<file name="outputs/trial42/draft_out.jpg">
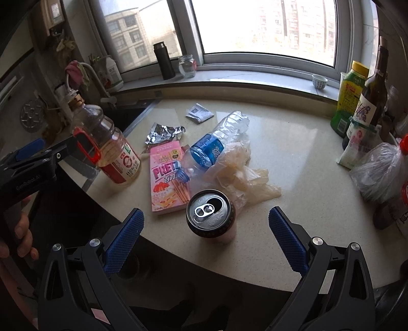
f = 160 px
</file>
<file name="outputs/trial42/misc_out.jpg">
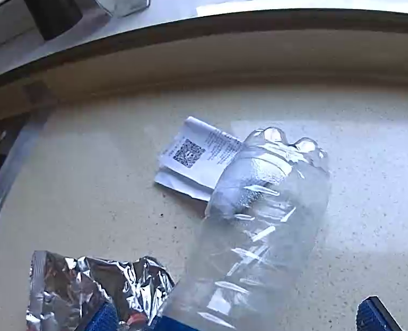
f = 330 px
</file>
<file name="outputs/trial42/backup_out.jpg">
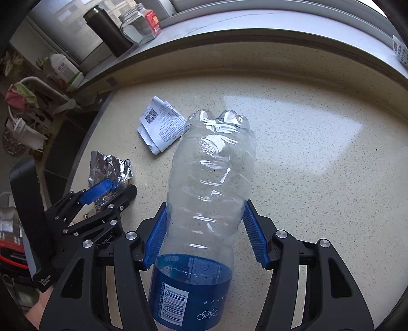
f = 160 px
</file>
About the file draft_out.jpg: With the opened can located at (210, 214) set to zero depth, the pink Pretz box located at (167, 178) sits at 6.1 inches.
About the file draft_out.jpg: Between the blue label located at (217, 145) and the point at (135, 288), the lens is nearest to the blue label located at (217, 145).
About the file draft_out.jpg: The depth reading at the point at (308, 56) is 16.0 inches.
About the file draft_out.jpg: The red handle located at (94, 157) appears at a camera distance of 11.6 inches.
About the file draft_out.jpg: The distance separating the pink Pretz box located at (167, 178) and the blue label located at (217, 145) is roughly 4.9 inches.
